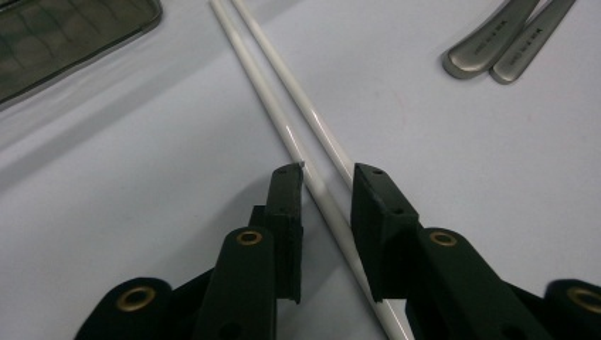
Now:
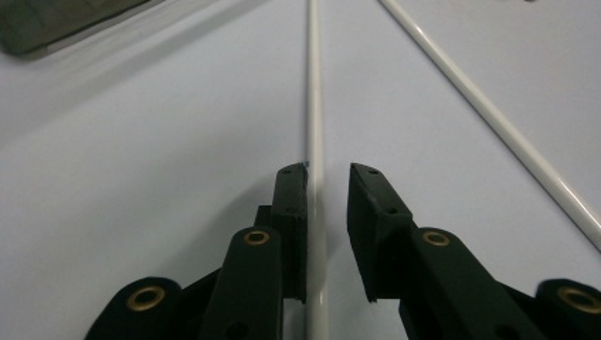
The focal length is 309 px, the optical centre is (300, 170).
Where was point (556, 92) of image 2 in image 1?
[521, 236]
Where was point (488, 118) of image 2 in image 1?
hidden
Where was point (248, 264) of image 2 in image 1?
on the gripper
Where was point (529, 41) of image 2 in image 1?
[492, 154]
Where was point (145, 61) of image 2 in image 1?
out of view
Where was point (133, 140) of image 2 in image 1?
out of view
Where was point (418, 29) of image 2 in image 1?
[340, 142]
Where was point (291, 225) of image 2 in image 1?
on the gripper
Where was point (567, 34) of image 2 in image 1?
[545, 140]
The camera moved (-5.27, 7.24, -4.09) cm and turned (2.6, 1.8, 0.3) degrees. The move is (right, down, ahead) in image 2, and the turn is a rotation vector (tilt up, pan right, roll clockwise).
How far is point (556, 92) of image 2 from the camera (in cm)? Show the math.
Match in image 1: (521, 236)
Lens distortion: small
Without the rotation = (521, 236) rotated by (-2.6, -1.8, -0.3) degrees = (509, 248)
Shift in y = 248 - 92 = 156 px
Pixels from centre = 248 - 170 = 78 px
Depth = (focal length · move down - pixels from centre · move ahead) / shift = (309 · 7.24 - 78 · (-4.09)) / 156 = (2237.16 - (-319.02)) / 156 = 2556.18 / 156 = 16.4 cm
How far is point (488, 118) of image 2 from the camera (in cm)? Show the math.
Match in image 1: hidden, so can't triangulate
Estimated depth ≈ 15.1 cm
